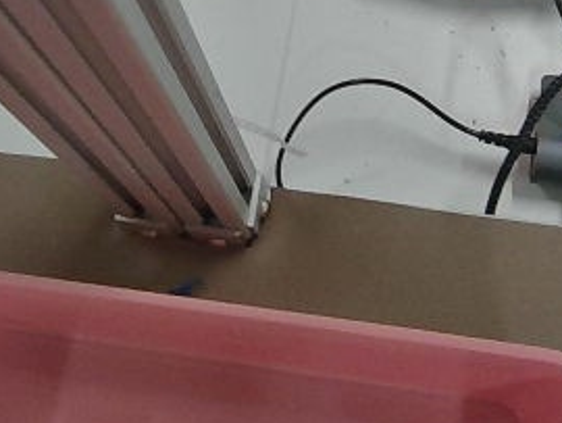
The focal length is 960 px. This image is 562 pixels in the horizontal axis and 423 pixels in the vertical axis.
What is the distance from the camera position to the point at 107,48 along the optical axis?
25.4 centimetres

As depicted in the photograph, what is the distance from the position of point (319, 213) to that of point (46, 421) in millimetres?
154

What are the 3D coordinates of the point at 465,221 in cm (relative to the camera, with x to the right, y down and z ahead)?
(8.5, 0.5, 44.7)

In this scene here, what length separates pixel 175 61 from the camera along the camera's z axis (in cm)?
29.5

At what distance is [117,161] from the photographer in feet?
1.165

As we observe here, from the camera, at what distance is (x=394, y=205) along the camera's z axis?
0.451m

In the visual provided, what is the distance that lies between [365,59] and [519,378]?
0.280 m

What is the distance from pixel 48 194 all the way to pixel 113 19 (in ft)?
0.831

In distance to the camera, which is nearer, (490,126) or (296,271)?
(296,271)

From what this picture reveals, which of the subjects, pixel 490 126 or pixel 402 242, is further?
pixel 490 126

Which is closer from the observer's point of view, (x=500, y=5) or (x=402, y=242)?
(x=402, y=242)

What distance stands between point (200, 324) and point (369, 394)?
3.94 inches

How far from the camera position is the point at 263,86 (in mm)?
598

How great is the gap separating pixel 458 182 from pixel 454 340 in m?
0.243

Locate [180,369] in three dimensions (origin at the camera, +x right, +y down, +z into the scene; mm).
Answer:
(-45, 71, 444)

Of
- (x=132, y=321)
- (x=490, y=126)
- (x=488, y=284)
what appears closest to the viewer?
(x=132, y=321)

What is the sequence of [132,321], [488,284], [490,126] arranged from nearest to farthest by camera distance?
1. [132,321]
2. [488,284]
3. [490,126]

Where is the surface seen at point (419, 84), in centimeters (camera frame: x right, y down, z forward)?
(8.5, -7.8, 58.6)

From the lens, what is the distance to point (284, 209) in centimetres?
45.5

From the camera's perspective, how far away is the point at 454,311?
43.7 centimetres

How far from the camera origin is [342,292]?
445mm

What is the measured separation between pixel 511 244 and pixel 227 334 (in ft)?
0.467

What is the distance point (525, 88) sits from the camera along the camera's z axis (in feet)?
1.889
